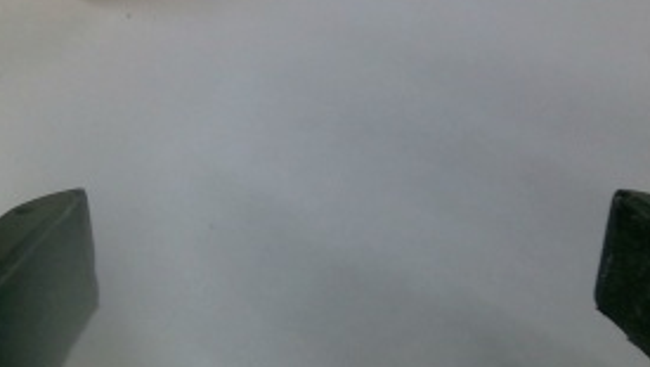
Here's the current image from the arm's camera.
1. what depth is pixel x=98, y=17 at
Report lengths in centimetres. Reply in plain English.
Approximately 19.7 cm.
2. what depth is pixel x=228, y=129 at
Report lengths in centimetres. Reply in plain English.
Approximately 16.6 cm.
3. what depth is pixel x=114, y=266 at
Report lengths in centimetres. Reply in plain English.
Approximately 14.6 cm.
